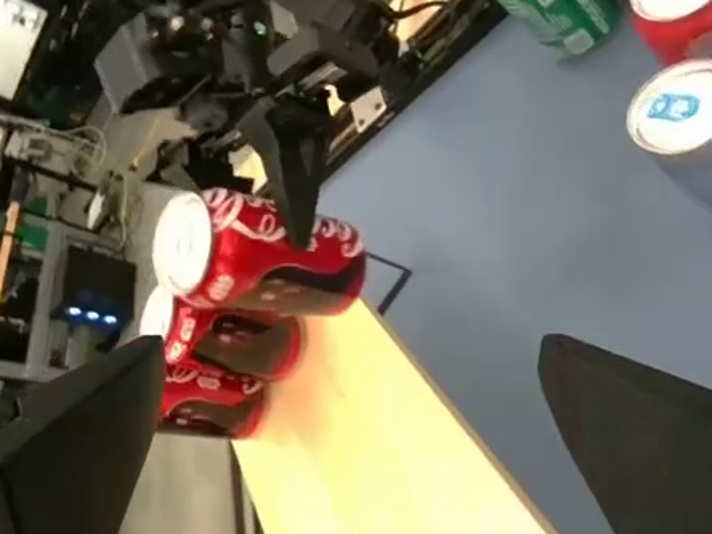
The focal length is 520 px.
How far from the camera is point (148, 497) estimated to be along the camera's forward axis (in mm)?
2522

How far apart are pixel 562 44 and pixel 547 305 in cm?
23.5

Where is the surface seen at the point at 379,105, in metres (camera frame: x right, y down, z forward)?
(0.029, -0.213, 0.690)

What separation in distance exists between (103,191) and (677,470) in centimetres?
422.8

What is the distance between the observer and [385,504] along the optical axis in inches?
13.75

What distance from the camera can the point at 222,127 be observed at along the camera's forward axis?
0.31 metres

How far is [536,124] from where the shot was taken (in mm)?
531

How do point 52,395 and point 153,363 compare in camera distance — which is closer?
point 52,395

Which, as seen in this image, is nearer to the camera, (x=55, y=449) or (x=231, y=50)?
(x=55, y=449)

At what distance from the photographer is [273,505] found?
42.6 cm

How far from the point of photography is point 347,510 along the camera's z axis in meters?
0.37

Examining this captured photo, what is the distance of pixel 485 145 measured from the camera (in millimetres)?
572

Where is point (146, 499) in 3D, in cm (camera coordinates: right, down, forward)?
(-106.6, 118.6, 253.1)

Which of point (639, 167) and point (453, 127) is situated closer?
point (639, 167)

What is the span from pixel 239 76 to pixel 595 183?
326mm

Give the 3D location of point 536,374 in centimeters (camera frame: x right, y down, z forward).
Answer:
(15.4, 9.3, 46.3)

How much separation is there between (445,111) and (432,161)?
6.5cm

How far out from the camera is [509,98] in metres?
0.56

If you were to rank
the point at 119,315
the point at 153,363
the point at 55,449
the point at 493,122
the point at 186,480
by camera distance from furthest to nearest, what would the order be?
1. the point at 119,315
2. the point at 186,480
3. the point at 493,122
4. the point at 153,363
5. the point at 55,449

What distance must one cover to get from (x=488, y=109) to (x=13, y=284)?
9.558 feet

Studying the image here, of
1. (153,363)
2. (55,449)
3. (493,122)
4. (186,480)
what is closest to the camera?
(55,449)

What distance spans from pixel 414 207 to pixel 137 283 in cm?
299.0

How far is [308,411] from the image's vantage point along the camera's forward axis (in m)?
0.43
